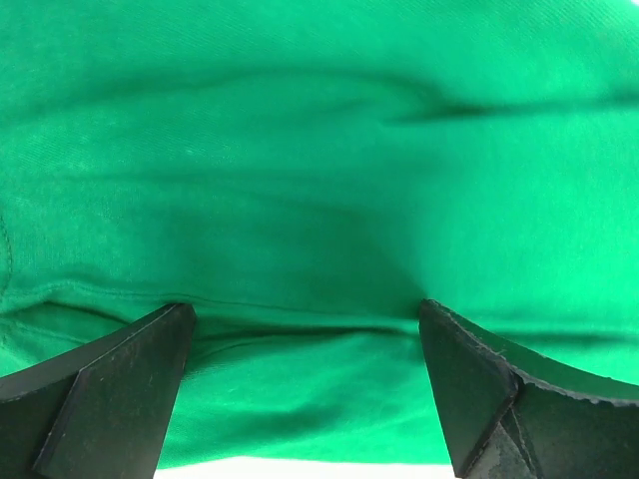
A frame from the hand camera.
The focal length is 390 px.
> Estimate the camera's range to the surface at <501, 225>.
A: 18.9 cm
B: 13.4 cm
B
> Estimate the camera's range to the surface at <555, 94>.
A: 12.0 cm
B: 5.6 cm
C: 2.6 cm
A
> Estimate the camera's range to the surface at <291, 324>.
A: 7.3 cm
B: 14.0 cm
B
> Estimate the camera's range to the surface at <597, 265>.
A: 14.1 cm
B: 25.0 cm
A
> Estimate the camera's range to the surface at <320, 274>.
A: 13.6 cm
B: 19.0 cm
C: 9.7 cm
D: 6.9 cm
A
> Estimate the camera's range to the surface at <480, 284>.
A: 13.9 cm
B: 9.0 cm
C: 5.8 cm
A
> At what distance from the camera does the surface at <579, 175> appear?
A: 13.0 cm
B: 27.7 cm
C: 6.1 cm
A
